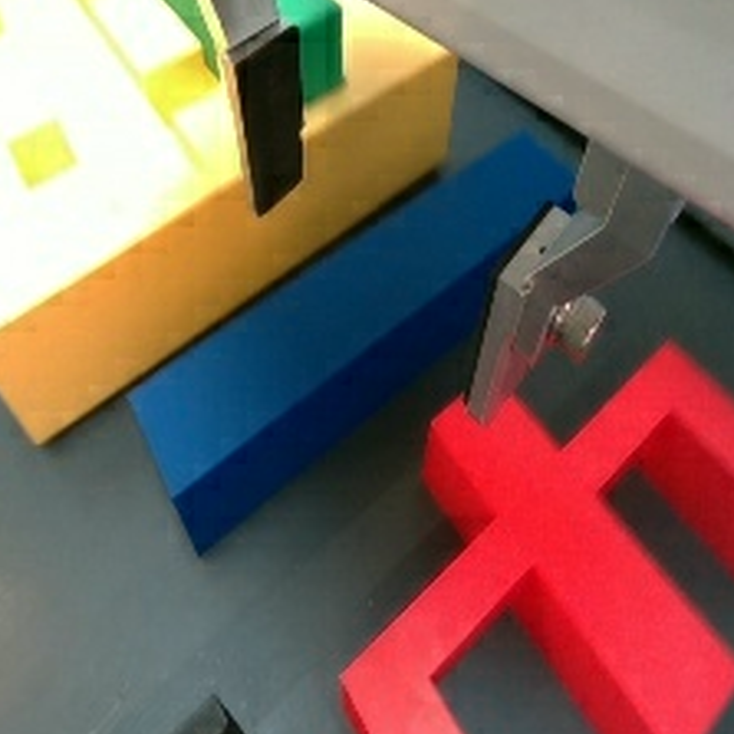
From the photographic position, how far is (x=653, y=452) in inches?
7.91

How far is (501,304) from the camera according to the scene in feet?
0.392

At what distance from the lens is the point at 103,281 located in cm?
18.4

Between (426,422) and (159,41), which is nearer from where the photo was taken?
(426,422)

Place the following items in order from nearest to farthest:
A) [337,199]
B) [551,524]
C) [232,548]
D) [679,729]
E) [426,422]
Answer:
[679,729]
[551,524]
[232,548]
[426,422]
[337,199]

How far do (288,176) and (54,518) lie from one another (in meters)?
0.134

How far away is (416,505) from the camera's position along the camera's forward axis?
7.85 inches

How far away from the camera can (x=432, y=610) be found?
151mm

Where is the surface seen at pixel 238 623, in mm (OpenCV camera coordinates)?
(-45, 68, 176)

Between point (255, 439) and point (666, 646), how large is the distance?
0.132 meters

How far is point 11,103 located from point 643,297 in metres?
0.301

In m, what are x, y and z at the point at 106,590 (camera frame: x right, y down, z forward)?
(-0.094, 0.061, 0.180)

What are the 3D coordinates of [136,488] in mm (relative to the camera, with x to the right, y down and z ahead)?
(-91, 36, 198)

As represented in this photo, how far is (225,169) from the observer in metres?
0.205

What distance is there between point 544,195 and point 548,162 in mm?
19

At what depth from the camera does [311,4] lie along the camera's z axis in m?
0.211

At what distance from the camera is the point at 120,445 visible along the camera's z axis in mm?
207

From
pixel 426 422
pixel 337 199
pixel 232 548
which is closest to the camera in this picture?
pixel 232 548

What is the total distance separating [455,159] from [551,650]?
20.5 cm

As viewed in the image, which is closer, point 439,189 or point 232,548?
point 232,548

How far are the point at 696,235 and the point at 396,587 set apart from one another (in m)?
0.215

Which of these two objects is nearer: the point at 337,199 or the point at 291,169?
the point at 291,169

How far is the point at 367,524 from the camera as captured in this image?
195 millimetres
